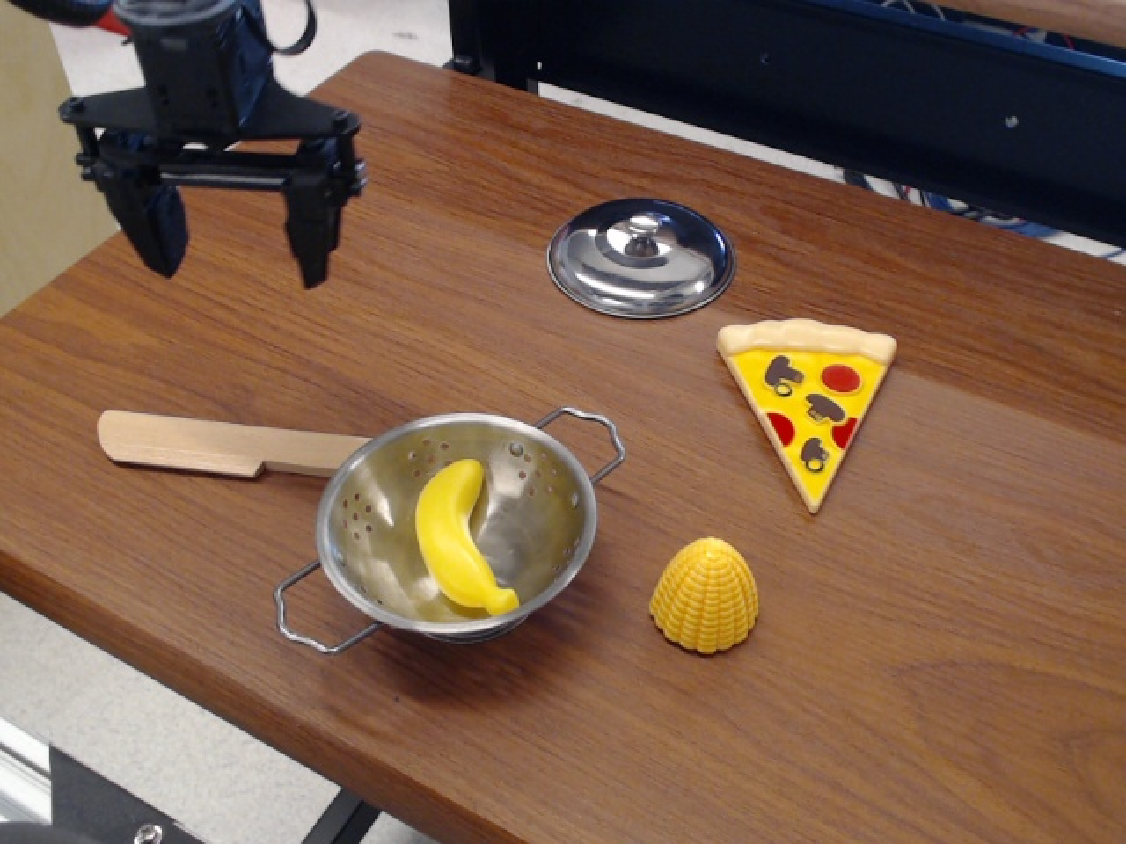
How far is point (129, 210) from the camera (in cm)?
37.9
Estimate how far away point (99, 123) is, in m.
0.360
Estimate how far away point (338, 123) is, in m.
0.362
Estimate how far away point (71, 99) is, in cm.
36.4
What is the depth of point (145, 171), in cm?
37.5
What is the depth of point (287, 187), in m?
0.368
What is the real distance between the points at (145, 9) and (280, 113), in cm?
5.6
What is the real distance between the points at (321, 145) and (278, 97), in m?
0.021
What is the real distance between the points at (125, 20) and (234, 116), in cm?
4.3
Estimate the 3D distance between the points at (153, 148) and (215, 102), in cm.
4.7
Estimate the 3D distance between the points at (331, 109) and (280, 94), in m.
0.020
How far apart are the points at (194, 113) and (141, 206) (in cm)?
4.7
